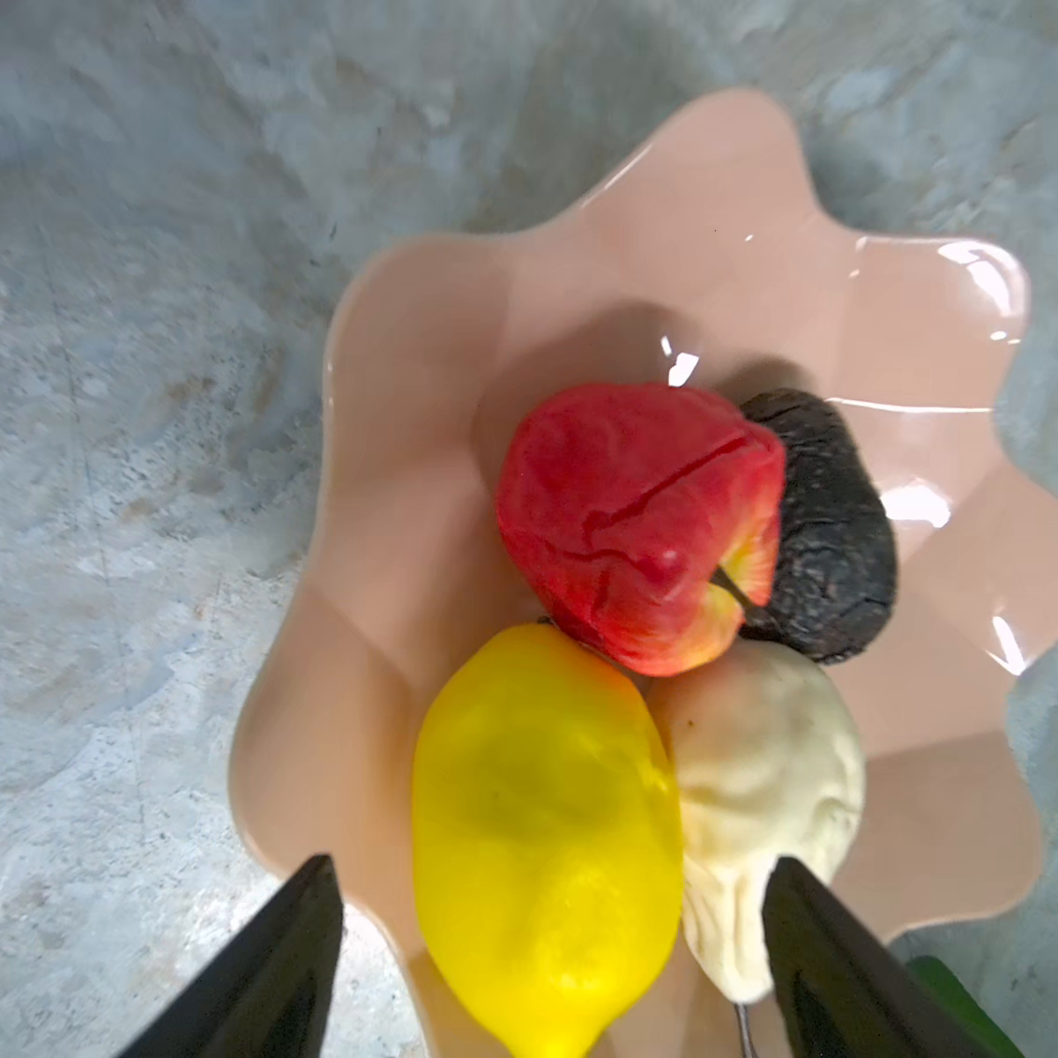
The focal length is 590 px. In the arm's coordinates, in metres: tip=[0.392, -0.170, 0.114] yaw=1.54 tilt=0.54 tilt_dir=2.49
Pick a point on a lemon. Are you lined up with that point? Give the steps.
Lemon: pixel (542, 825)
Where the gripper would land: (505, 816)
Gap right in the image ≈ 0.007 m
Gap up in the image ≈ -0.002 m
Image right, in the arm's axes = (cos(yaw), sin(yaw)) = (cos(1.54), sin(1.54)) = (0.031, 1.000)
Image up, in the arm's axes = (-sin(yaw), cos(yaw)) = (-1.000, 0.031)
Move = gap right · image right + gap up · image up = 0.007 · (0.031, 1.000) + (-0.002) · (-1.000, 0.031) = (0.002, 0.007) m
Goal = tip + move = (0.392, -0.170) + (0.002, 0.007) = (0.394, -0.163) m
Length of the move = √(0.002² + 0.007²) = 0.007 m
Lined up (within 0.02 m)? 0.007 < 0.02, so yes
